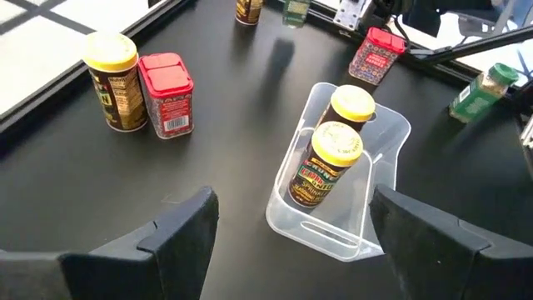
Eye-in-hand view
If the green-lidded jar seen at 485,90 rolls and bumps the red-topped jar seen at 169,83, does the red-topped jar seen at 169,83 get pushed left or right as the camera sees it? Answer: left
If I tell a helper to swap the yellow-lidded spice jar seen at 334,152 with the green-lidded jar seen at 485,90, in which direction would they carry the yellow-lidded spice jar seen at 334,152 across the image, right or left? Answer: right
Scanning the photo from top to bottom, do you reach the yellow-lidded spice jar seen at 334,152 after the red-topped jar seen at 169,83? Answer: yes
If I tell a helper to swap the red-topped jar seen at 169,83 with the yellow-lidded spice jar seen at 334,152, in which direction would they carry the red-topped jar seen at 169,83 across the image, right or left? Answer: right
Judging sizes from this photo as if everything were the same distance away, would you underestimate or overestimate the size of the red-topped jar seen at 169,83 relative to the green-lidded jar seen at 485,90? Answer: overestimate
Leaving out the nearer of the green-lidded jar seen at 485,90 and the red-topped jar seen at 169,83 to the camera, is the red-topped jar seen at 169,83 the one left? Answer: no
